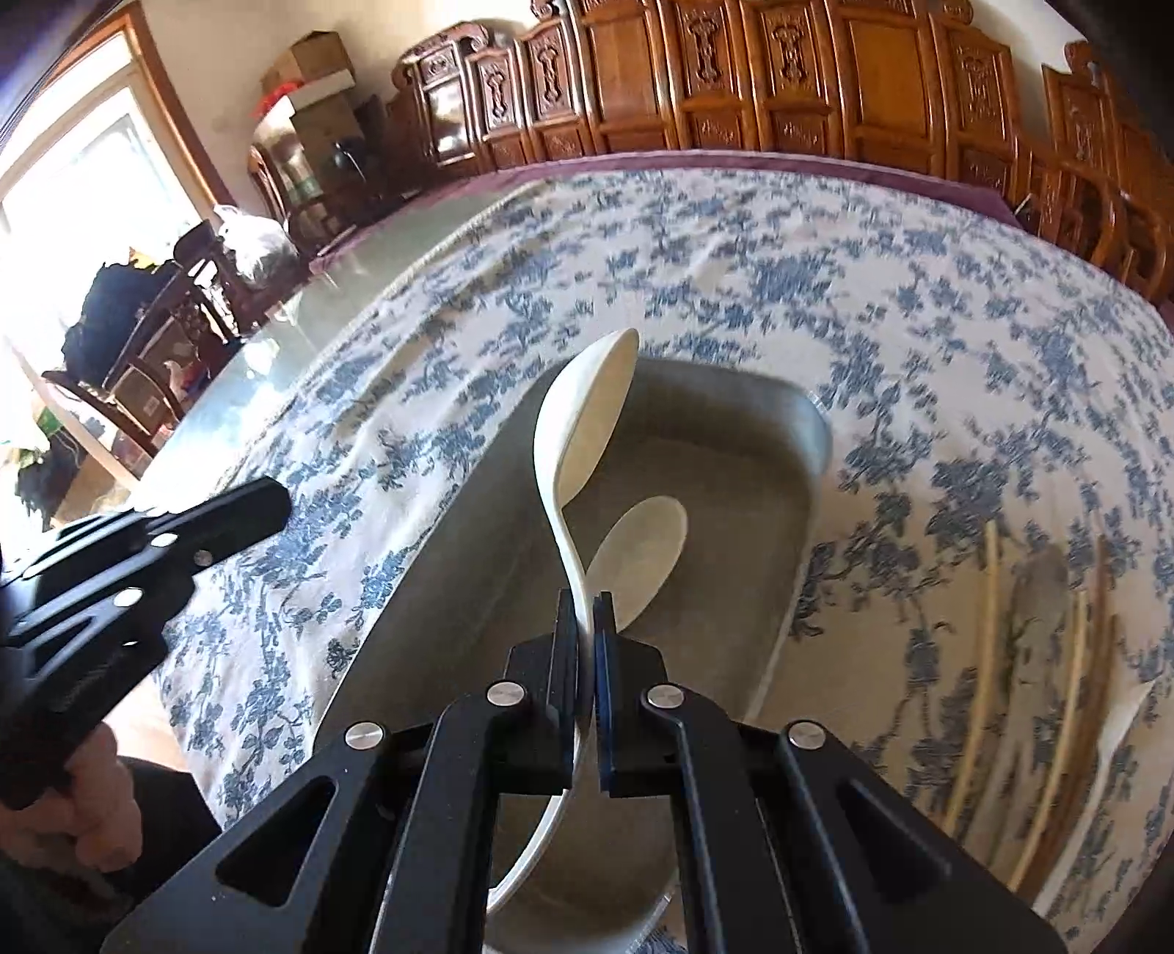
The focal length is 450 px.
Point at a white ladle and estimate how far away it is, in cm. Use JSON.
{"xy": [579, 418], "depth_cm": 12.8}
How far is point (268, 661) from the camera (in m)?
0.207
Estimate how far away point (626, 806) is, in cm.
13.3
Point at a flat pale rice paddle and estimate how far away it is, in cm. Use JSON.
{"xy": [648, 551], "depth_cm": 17.0}
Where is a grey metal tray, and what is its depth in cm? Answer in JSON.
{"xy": [808, 471], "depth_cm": 17.2}
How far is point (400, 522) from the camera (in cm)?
23.8
